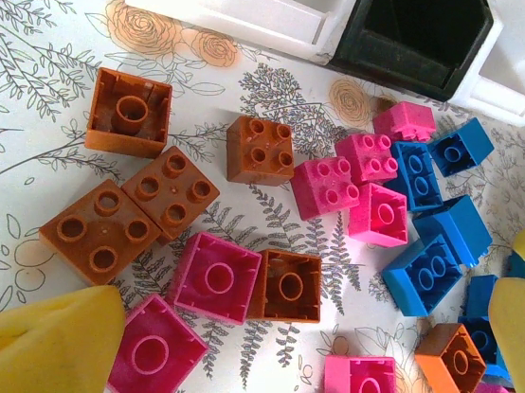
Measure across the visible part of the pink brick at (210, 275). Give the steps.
True size ≈ 3.4 cm
Edge pixels: (178, 265), (252, 289)
Size in the image = √((252 - 178)² + (289 - 265)²) = 78 px
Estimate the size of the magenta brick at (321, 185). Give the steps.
True size ≈ 3.6 cm
Edge pixels: (293, 194), (351, 177)
Size in the image = √((351 - 293)² + (194 - 177)²) = 60 px
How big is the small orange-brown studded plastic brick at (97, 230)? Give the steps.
True size ≈ 3.1 cm
Edge pixels: (73, 204), (127, 263)
Size in the image = √((127 - 73)² + (263 - 204)²) = 80 px
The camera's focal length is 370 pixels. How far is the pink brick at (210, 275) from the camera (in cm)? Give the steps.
Depth = focal length × true size / size in the image = 370 × 3.4 / 78 = 16.1 cm
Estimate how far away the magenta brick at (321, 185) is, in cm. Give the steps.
Depth = focal length × true size / size in the image = 370 × 3.6 / 60 = 22.2 cm
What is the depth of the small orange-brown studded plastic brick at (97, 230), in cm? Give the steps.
Depth = focal length × true size / size in the image = 370 × 3.1 / 80 = 14.3 cm
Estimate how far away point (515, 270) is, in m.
0.32
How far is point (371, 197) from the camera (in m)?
0.23
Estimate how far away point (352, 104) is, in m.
0.28
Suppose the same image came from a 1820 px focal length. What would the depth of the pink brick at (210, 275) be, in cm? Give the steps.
Depth = focal length × true size / size in the image = 1820 × 3.4 / 78 = 79.3 cm
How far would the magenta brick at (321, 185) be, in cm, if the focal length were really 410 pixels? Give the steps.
Depth = focal length × true size / size in the image = 410 × 3.6 / 60 = 24.6 cm
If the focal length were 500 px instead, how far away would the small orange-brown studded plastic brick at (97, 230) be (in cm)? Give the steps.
Depth = focal length × true size / size in the image = 500 × 3.1 / 80 = 19.4 cm
